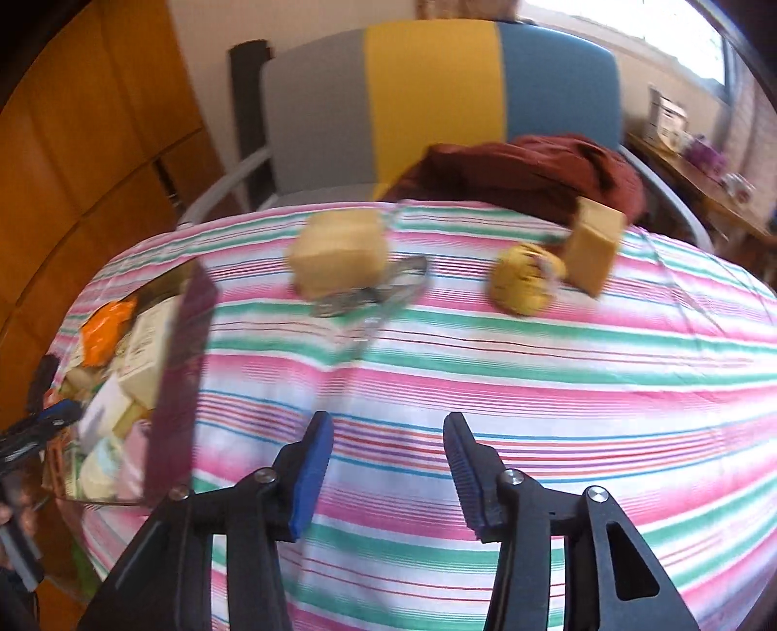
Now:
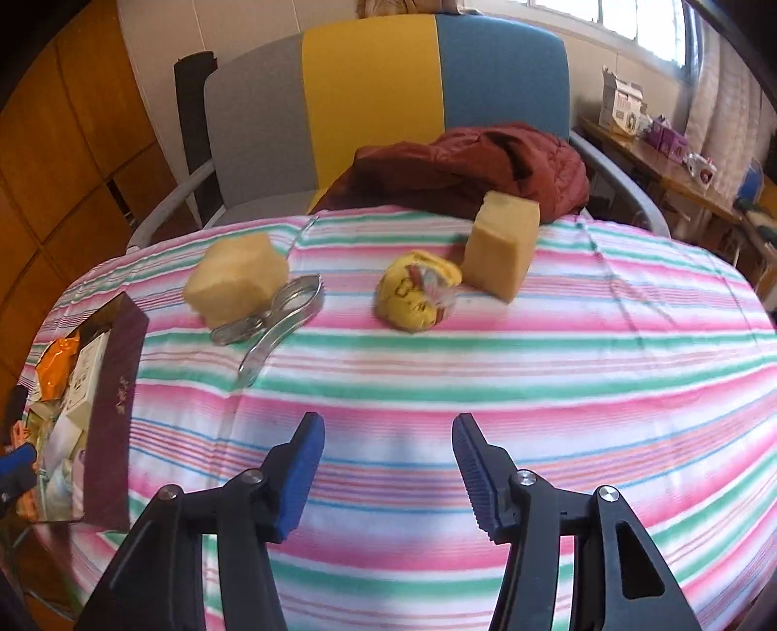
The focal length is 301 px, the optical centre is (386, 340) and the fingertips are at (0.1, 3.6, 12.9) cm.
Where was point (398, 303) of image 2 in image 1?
[520, 287]
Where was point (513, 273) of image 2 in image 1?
[604, 271]
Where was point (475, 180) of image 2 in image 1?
[564, 185]
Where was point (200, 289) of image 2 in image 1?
[310, 255]
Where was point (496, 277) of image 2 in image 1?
[590, 274]
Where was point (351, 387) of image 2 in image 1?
[473, 363]
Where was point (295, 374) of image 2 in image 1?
[410, 349]
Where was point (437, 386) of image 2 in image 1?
[548, 366]
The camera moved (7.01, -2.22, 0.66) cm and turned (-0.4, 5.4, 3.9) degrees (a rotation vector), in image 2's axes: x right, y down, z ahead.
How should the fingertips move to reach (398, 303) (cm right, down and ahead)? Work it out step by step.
In image 1: (520, 287)
Lens distortion: too large to triangulate
Depth ≈ 21.3 cm
Right of the camera = (x - centre x) · depth / focal length = (398 - 386) · 21.3 / 301 = 0.8 cm
Down from the camera = (y - centre y) · depth / focal length = (303 - 340) · 21.3 / 301 = -2.6 cm
From the fingertips = (right, down, depth) - fingertips = (0.8, -2.6, 21.3) - (0.1, 3.6, 12.9) = (0.7, -6.2, 8.4) cm
Would closing now pinch that exact spot? no
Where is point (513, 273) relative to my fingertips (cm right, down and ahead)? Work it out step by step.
In image 1: (604, 271)
Lens distortion: too large to triangulate
Depth ≈ 21.7 cm
Right of the camera ≈ 10.0 cm
Down from the camera ≈ -5.3 cm
From the fingertips = (right, down, depth) - fingertips = (10.0, -5.3, 21.7) - (0.1, 3.6, 12.9) = (9.9, -8.9, 8.8) cm
Would closing now pinch that exact spot? no
